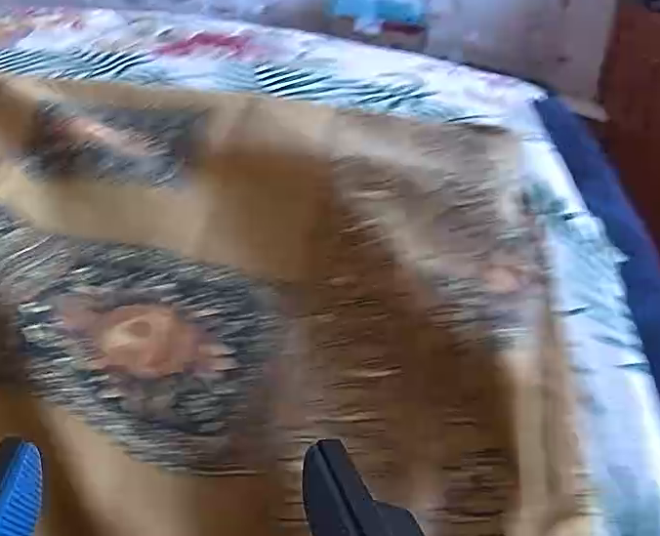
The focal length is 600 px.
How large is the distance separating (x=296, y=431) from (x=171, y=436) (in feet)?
0.119

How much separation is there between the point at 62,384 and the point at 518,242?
0.182 m

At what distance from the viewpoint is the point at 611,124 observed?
1.868 meters

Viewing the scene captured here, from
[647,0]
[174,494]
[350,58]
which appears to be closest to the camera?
[174,494]

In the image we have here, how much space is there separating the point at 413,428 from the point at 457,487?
0.024 metres

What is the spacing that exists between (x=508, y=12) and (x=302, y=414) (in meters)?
2.007

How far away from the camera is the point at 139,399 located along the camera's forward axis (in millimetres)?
174

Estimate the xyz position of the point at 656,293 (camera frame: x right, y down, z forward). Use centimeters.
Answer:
(48.0, 2.7, 79.7)

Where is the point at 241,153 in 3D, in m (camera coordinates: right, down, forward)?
(-0.042, -0.056, 0.297)

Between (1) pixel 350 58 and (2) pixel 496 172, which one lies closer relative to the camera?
(2) pixel 496 172

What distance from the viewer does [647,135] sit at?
1633 mm

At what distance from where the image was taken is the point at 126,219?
246mm

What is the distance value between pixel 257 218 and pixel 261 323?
0.064m

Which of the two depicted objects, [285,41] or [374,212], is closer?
[374,212]

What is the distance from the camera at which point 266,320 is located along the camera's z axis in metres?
0.209

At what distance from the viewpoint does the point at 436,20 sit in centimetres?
190.9

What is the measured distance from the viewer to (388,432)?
17.3cm

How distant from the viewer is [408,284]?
218 millimetres

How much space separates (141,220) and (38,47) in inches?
42.53

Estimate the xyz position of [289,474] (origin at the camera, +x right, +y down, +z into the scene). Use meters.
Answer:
(-0.010, 0.057, 0.162)

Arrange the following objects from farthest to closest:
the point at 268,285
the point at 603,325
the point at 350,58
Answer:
1. the point at 350,58
2. the point at 603,325
3. the point at 268,285

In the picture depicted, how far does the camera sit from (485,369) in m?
0.185

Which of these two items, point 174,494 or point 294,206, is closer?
point 174,494
